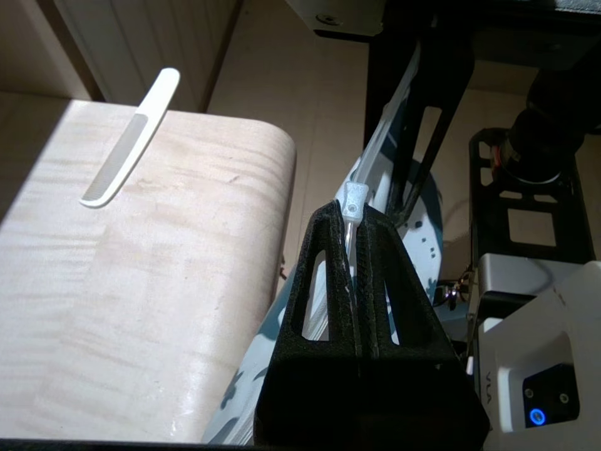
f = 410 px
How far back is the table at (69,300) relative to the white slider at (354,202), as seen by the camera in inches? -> 7.0 inches
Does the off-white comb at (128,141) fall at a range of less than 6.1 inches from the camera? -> no
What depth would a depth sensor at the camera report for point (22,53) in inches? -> 13.9 inches
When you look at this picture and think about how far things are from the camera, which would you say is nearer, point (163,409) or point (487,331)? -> point (163,409)
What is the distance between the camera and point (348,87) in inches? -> 59.6 inches
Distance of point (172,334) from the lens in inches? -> 11.2 inches
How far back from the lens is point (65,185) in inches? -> 13.6 inches
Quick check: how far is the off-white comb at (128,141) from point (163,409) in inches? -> 9.1 inches
